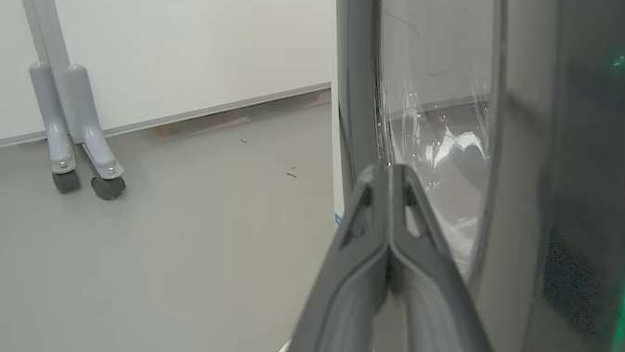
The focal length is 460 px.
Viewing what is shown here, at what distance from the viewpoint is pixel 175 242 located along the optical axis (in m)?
0.817

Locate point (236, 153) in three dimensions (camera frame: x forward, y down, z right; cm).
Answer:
(107.1, -5.3, -17.4)

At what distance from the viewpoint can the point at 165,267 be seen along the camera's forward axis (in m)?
0.766

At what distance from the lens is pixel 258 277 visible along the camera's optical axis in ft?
2.418

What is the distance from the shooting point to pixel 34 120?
1025 millimetres

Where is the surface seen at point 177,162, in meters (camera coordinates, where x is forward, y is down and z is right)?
(1.043, -0.033, -0.294)

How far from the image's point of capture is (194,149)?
3.576 ft

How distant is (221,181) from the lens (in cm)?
97.1

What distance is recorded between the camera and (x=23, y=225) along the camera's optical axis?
0.866m

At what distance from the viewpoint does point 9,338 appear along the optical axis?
2.160ft

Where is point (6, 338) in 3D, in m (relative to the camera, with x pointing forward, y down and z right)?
(0.659, 0.212, -0.400)

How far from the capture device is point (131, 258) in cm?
78.9
